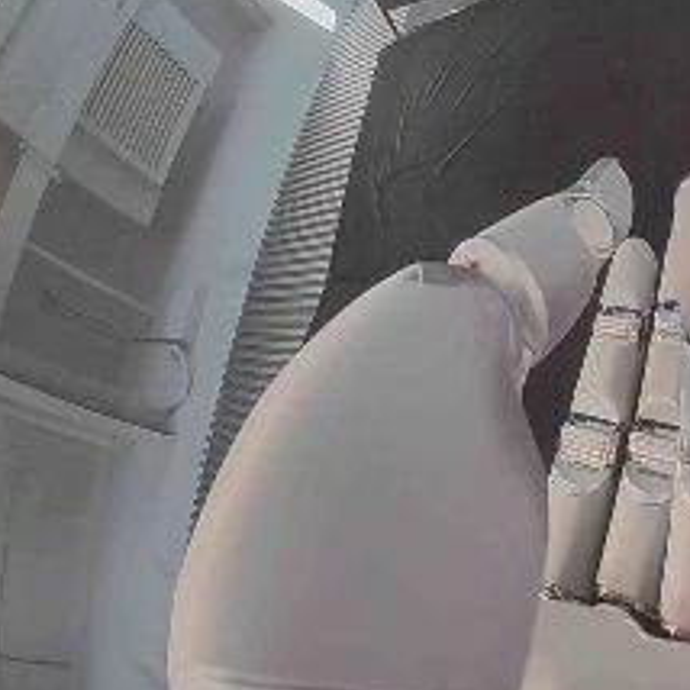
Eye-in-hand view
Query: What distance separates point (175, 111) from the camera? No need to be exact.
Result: 7 ft
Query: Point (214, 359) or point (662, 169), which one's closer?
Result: point (662, 169)
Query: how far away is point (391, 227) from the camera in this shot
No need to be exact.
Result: 4 ft
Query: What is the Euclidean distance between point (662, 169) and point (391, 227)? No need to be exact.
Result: 2 ft
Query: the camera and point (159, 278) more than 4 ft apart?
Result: yes
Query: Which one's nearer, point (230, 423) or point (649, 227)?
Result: point (649, 227)
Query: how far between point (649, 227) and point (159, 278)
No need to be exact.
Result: 7 ft
